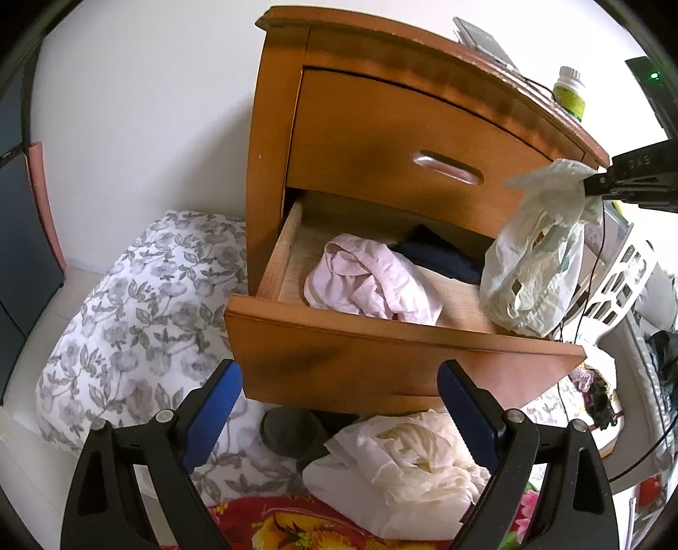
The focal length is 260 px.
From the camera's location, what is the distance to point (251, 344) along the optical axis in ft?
0.582

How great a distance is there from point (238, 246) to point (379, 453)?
563 mm

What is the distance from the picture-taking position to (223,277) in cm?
53.2

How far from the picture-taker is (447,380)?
0.333ft

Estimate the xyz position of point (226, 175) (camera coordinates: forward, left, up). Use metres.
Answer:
(0.649, 0.322, 0.333)

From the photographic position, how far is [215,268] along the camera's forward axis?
0.548 metres

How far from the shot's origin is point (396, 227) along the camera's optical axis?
44.2cm

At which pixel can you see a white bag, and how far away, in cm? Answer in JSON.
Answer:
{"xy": [402, 469], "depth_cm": 20.2}

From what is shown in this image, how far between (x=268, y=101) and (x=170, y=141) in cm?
60.7

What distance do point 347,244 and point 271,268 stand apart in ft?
0.395

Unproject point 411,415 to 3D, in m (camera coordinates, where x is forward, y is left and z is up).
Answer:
(0.253, -0.080, -0.137)

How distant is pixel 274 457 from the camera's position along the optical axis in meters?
0.308

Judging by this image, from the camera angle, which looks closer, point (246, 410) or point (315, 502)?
point (315, 502)

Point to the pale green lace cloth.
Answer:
(531,262)

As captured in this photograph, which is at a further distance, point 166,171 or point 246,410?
point 166,171

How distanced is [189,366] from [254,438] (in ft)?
0.543

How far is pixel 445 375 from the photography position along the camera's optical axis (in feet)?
0.342

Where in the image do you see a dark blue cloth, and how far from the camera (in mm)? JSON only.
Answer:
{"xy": [441, 257], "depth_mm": 410}

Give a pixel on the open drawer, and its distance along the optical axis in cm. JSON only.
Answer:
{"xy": [394, 350], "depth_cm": 17.6}

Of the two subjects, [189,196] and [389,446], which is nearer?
[389,446]

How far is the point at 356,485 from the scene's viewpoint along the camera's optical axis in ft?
0.718

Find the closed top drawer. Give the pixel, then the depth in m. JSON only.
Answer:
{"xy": [406, 143], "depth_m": 0.250}

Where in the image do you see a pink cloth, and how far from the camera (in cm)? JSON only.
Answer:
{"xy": [368, 283], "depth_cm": 29.4}
